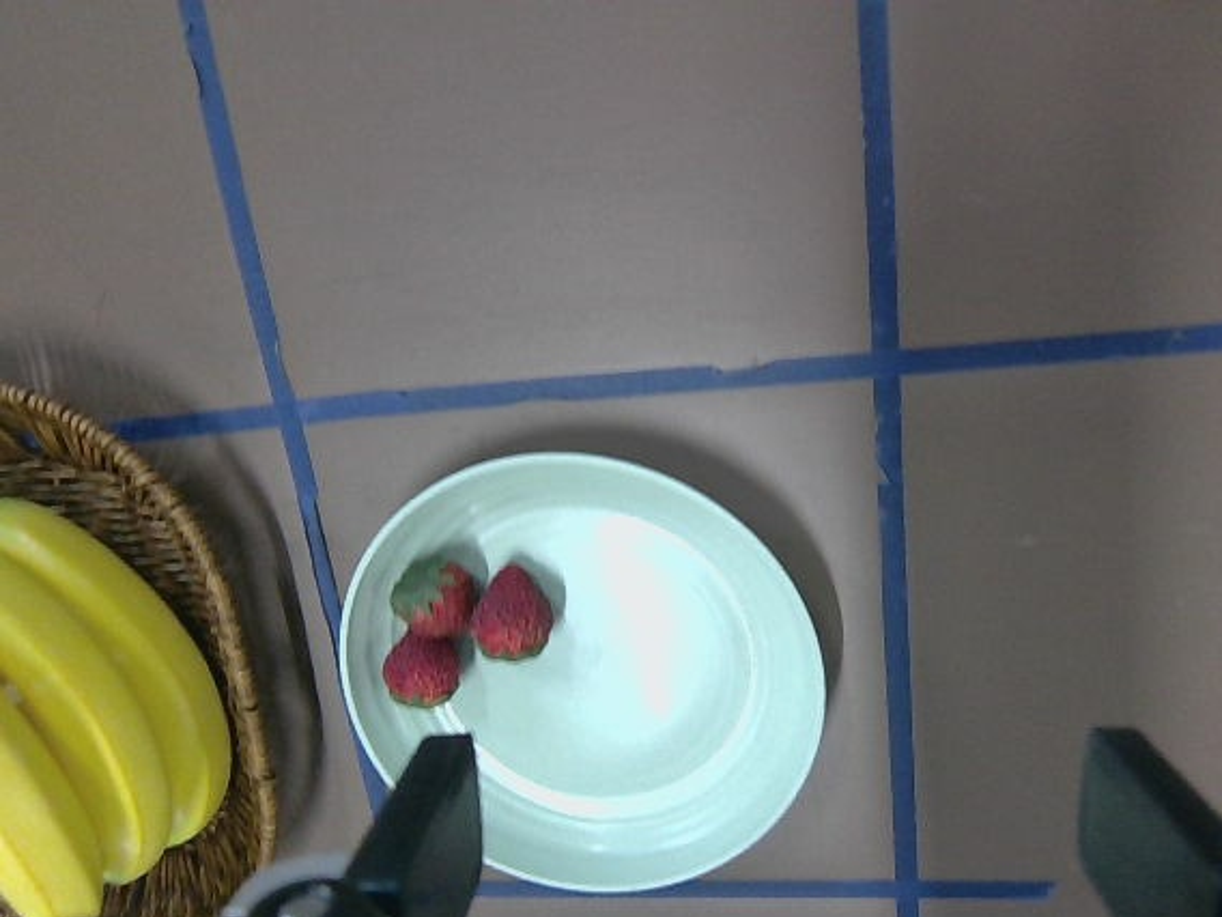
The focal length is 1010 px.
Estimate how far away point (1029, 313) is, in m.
0.35
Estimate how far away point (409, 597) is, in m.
0.39
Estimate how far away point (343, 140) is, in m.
0.37
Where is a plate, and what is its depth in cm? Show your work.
Location: (648, 748)
Edge pixels: (394, 517), (775, 819)
Apparent size = sqrt((775 - 394)**2 + (819 - 517)**2) = 486 px
Physical size ~ 19.5 cm
Depth = focal length * physical size / apparent size = 1010 * 19.5 / 486 = 40.5 cm
